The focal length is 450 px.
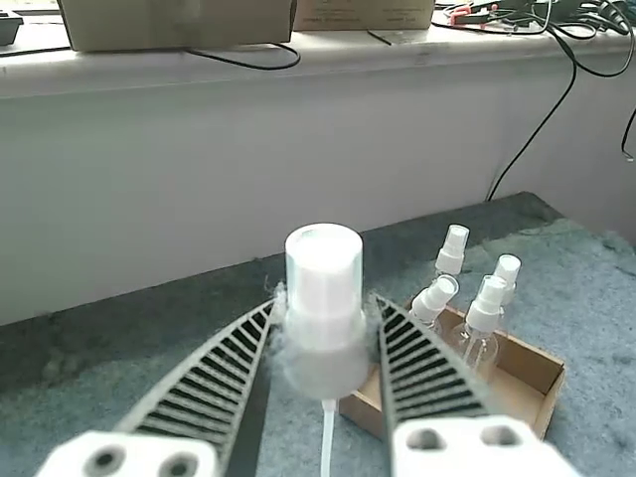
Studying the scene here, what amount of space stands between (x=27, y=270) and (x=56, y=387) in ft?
0.403

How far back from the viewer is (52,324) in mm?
481

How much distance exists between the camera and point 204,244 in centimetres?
53.9

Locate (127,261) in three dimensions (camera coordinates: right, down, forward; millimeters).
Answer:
(-213, 27, 504)

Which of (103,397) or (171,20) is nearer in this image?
(171,20)

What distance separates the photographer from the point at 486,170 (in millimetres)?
707

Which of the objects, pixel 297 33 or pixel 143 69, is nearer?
pixel 143 69

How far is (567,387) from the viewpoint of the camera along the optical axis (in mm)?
446

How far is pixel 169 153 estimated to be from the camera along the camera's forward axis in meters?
0.458

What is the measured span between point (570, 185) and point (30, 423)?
874 mm

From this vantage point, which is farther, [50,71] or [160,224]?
[160,224]

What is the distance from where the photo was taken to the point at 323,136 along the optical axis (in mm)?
531

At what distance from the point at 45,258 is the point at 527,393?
49.8cm

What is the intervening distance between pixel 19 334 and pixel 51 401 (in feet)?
0.341

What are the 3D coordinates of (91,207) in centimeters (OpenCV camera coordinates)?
(-22.7, -3.1, 45.3)

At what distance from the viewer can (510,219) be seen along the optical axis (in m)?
0.698

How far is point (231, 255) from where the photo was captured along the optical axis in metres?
0.566

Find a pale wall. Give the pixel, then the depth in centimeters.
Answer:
(200, 168), 48.3 centimeters
